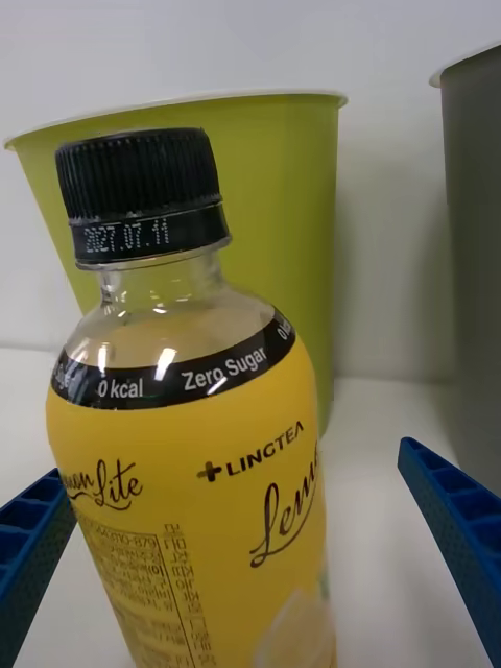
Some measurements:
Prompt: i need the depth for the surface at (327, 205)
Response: Around 9.5 inches.

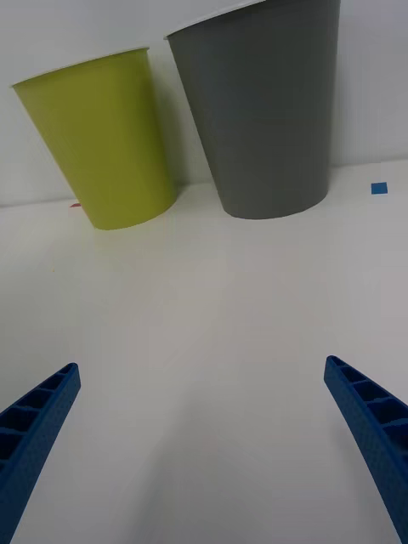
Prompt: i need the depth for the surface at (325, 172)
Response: Around 17.7 inches.

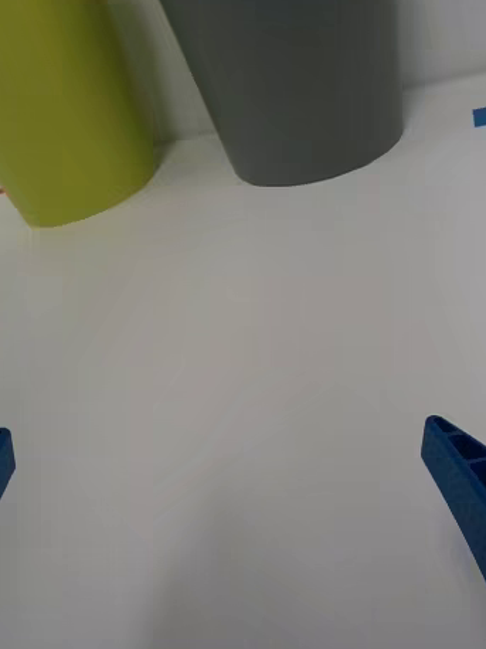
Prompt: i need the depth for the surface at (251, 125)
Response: Around 17.1 inches.

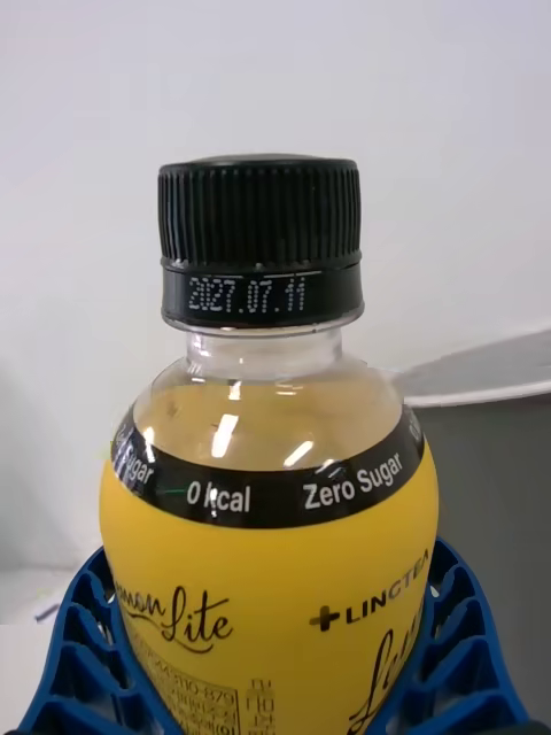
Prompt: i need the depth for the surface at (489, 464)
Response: Around 8.3 inches.

